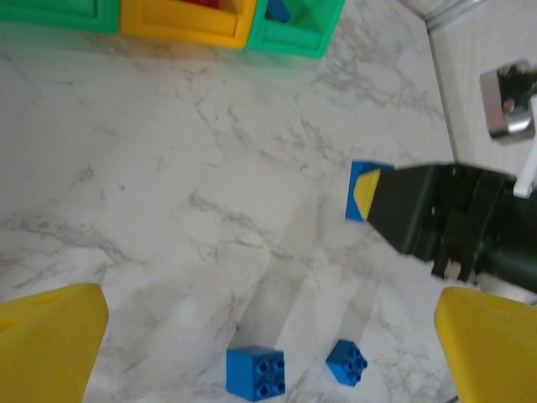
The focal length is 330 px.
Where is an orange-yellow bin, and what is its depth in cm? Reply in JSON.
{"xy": [178, 20], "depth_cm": 26.9}
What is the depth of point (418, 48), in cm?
66.2
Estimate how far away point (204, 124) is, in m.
0.311
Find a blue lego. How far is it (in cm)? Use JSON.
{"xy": [254, 368], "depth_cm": 24.3}
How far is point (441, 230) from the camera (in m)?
0.194
